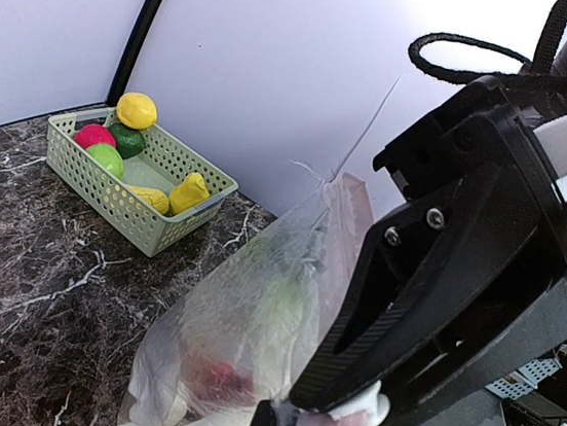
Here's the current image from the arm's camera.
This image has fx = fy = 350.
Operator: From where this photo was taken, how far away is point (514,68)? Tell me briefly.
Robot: It's 22.9 inches away.
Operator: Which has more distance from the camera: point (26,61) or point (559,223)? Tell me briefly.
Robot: Point (26,61) sits farther back.
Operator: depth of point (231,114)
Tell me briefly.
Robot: It's 31.5 inches away.
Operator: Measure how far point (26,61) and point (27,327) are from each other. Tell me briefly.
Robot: Around 20.2 inches.
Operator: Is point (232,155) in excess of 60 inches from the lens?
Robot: No.
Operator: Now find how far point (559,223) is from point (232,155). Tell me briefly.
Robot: roughly 31.2 inches
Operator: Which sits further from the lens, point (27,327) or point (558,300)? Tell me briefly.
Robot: Probably point (27,327).
